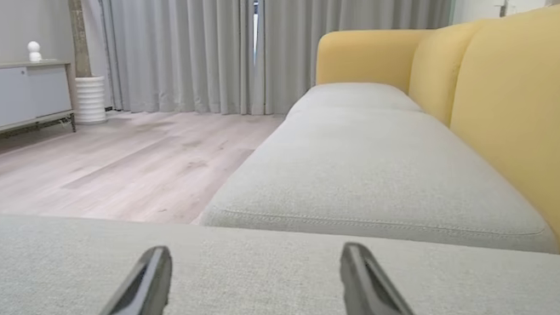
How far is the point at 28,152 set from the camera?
240.0cm

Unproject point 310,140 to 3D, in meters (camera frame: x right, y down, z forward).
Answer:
(0.070, -0.037, 1.017)

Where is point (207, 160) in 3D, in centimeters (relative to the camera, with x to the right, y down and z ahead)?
(-39.6, 1.7, 228.0)

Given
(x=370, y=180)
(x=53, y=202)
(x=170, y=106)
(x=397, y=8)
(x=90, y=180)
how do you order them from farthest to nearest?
(x=170, y=106)
(x=397, y=8)
(x=90, y=180)
(x=53, y=202)
(x=370, y=180)

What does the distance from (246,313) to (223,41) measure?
11.979 feet

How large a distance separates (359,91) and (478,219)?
5.105ft

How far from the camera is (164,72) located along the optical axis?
388.9cm

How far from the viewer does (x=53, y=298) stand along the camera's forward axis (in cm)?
32.1

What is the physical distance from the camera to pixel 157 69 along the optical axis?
389.2cm

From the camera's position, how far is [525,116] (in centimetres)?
88.6

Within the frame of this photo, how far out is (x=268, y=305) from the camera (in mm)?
318

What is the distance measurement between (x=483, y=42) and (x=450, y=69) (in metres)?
0.300

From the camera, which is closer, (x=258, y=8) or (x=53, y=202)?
(x=53, y=202)

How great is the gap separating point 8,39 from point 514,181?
122.80 inches

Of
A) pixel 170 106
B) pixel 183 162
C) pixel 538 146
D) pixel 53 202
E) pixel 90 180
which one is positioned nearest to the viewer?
pixel 538 146

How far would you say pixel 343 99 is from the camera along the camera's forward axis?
1.878 m

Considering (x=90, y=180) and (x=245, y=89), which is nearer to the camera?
(x=90, y=180)

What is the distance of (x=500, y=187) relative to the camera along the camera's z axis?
29.64 inches

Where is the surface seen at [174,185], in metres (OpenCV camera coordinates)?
(-0.471, 0.123, 1.852)

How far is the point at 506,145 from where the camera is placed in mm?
958

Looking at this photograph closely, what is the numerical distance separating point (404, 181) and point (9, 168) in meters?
2.095

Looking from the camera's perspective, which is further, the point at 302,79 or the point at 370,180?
the point at 302,79

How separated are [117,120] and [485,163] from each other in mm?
3131
